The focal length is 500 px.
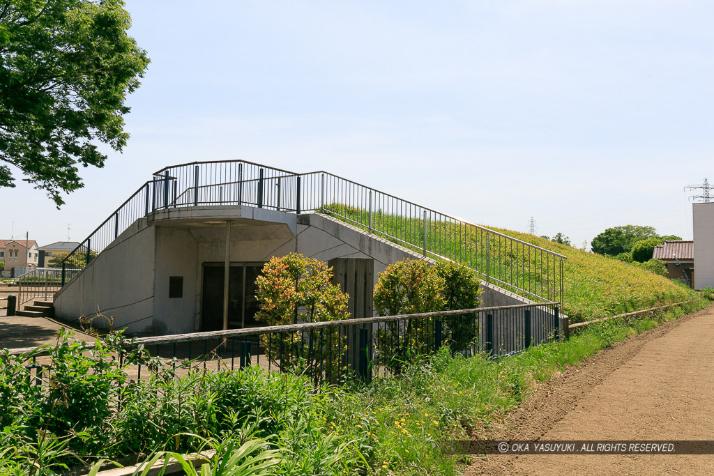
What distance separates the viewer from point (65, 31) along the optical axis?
48.8 ft

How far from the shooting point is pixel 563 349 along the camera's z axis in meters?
9.60

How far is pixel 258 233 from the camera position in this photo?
51.3 feet

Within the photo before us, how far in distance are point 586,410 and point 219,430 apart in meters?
5.03

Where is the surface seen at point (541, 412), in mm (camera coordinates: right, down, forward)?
(2380, 2258, 6418)

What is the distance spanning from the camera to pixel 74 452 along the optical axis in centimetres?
323

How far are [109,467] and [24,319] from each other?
18.4m

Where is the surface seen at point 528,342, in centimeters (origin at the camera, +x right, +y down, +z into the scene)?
(353, 215, 1020)

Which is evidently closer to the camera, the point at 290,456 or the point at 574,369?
the point at 290,456

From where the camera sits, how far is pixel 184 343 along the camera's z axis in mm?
14148

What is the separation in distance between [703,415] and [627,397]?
1.03 m

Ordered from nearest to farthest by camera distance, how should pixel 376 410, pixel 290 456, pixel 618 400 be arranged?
1. pixel 290 456
2. pixel 376 410
3. pixel 618 400

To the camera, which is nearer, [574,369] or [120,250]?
[574,369]

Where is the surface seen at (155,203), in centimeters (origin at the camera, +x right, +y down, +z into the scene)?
(-640, -110, 1576)

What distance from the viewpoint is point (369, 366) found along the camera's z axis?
6.36 metres

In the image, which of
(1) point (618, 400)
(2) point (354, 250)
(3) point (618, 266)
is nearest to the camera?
(1) point (618, 400)

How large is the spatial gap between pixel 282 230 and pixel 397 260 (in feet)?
13.4

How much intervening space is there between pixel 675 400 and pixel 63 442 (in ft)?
24.9

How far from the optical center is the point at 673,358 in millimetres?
10141

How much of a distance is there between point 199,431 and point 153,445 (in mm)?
330

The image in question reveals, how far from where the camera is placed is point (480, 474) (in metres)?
4.56

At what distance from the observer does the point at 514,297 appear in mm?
11422

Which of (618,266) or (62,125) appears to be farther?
(618,266)
